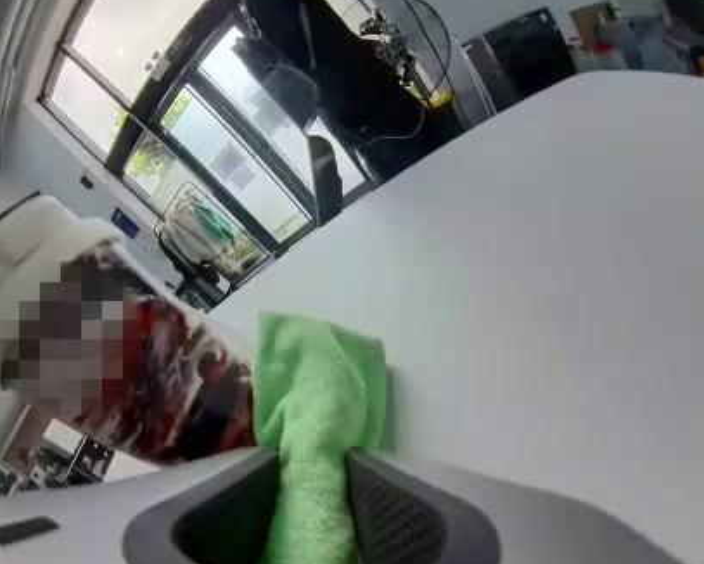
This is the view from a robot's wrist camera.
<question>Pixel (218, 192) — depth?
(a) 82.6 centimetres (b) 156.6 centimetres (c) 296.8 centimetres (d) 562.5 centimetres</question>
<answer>c</answer>
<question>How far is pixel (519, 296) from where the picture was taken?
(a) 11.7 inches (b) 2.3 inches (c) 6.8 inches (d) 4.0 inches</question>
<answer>c</answer>
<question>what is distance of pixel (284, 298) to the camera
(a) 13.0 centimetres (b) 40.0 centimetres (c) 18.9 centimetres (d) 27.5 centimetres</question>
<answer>b</answer>
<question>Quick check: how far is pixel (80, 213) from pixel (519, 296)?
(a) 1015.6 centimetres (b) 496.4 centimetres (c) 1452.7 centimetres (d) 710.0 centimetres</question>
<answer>b</answer>
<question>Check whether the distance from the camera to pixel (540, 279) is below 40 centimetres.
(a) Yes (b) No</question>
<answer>a</answer>
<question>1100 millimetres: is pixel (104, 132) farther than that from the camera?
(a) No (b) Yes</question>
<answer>b</answer>
